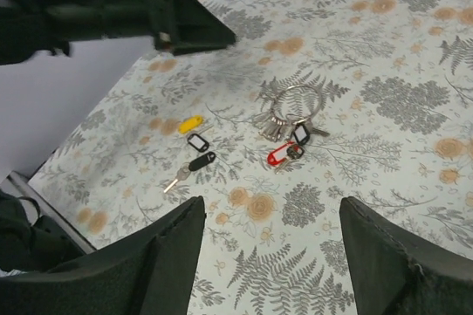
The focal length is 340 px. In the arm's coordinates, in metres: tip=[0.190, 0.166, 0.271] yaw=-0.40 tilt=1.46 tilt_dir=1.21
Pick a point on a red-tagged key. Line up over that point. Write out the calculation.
Red-tagged key: at (280, 155)
Spot straight below the gripper: (365, 307)
Gap right in the picture ≈ -0.091 m
Gap up in the picture ≈ 0.210 m
Picture right, in the arm's axes = (cos(yaw), sin(yaw)) = (cos(-0.40), sin(-0.40)) = (0.921, -0.389)
Picture up, in the arm's axes = (-sin(yaw), cos(yaw)) = (0.389, 0.921)
Move = gap right × picture right + gap up × picture up = -0.091 × (0.921, -0.389) + 0.210 × (0.389, 0.921) = (-0.002, 0.229) m
Target = tip + move = (0.190, 0.166) + (-0.002, 0.229) = (0.188, 0.395) m
Distance to move = √((-0.002)² + 0.229²) = 0.229 m
Lined up before the move (within 0.02 m)? 0.229 ≥ 0.02, so no
